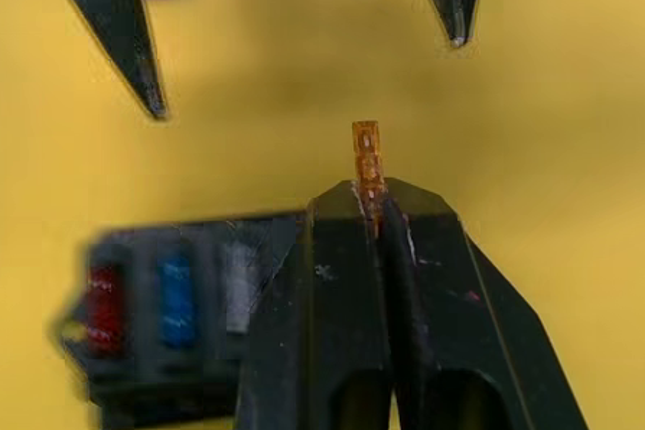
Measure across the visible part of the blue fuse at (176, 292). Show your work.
Physical span ≈ 2.0 cm
Opposite edges: (176, 253), (178, 346)
Apparent span = √((178 - 176)² + (346 - 253)²) = 93 px
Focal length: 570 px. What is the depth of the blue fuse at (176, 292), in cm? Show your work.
Distance = focal length · physical span / apparent span = 570 · 2.0 / 93 = 12.3 cm
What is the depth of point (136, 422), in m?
0.124
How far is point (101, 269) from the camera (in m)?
0.126
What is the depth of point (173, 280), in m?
0.123
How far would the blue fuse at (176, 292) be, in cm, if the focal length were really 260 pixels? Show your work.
Distance = focal length · physical span / apparent span = 260 · 2.0 / 93 = 5.6 cm
